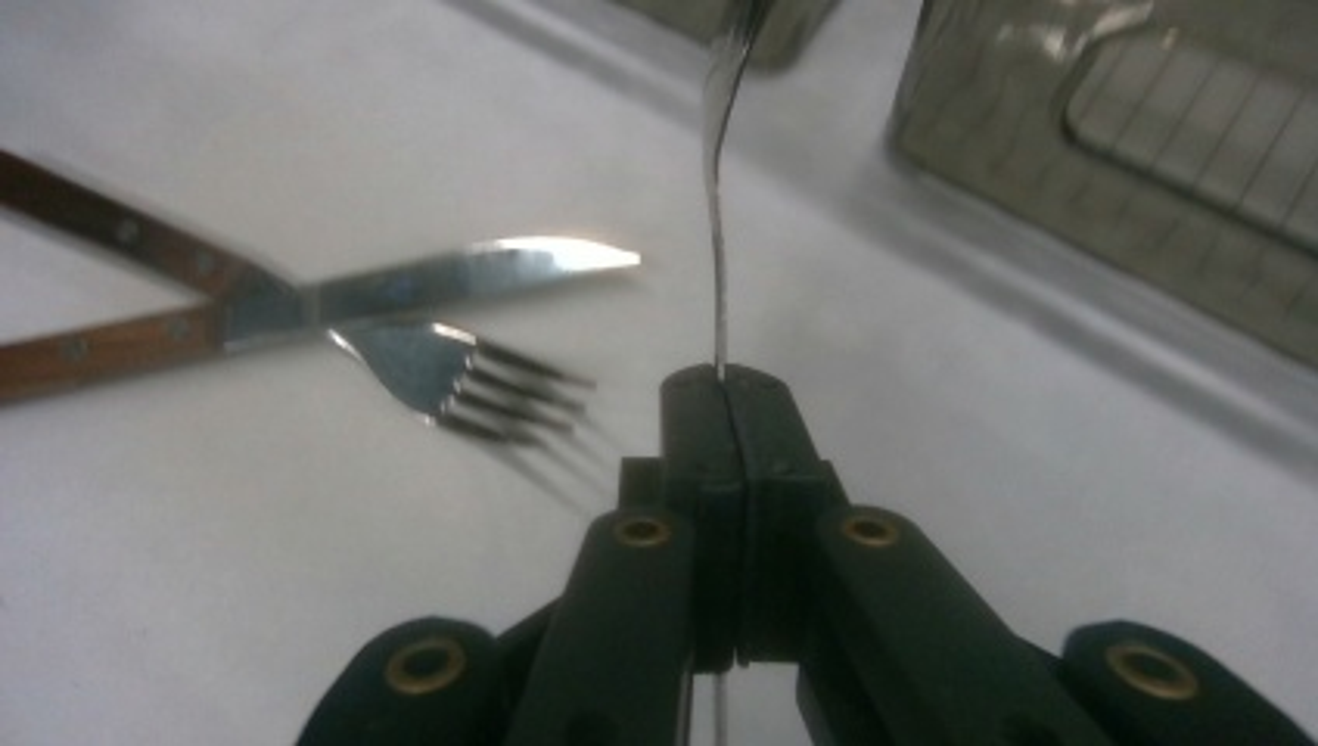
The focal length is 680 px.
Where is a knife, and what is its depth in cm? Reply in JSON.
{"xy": [262, 312], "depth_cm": 17.0}
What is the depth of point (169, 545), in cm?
16.2
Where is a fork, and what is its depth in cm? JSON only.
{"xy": [477, 390], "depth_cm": 16.4}
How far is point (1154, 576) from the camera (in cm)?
14.0
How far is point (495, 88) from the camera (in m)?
0.20
